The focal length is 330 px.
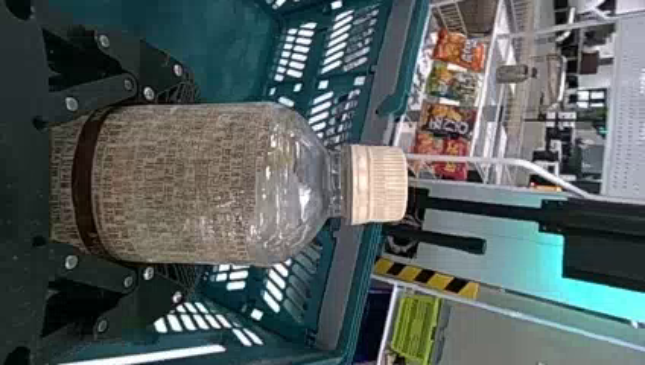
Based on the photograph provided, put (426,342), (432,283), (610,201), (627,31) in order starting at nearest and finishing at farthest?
(610,201)
(627,31)
(426,342)
(432,283)

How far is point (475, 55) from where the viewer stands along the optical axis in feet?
4.65

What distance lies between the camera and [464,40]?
1423mm

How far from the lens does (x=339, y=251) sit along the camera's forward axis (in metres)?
0.33

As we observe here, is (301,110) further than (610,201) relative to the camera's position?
No

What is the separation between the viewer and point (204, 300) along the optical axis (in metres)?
0.41

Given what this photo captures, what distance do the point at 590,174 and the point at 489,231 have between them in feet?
21.42

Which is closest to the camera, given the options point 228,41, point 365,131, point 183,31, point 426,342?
point 365,131

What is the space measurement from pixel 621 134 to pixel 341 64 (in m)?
1.15

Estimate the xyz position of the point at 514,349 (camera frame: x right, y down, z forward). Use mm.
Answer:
(934, 838, 1631)

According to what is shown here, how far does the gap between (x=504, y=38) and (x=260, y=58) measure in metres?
1.18

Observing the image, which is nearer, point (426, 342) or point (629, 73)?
point (629, 73)

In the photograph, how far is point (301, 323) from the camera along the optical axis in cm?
33.7

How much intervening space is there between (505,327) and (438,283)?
15.07 inches

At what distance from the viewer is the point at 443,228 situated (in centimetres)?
204.1

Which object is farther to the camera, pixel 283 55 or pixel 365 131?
pixel 283 55

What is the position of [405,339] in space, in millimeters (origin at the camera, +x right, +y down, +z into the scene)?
(391, 798, 1650)

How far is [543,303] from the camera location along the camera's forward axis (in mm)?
1642

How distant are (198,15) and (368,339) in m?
1.75

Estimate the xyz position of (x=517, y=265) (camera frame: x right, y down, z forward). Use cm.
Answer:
(101.7, 45.0, 175.0)

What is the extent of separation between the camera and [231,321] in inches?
13.63

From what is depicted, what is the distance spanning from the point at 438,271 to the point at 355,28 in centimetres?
184.5

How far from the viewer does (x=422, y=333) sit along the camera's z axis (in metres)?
1.61
